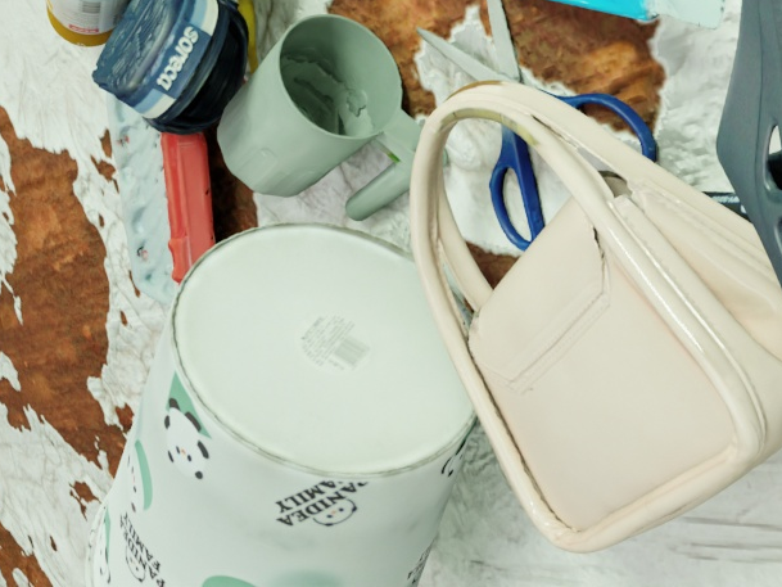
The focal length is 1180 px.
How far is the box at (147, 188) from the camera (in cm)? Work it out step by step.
Opposite edges: (131, 109), (159, 302)
True span ≈ 15.7 cm
Span in the image = sqrt((159 - 131)^2 + (302 - 109)^2) = 195 px
Depth = focal length * true span / span in the image = 1180 * 15.7 / 195 = 95.0 cm
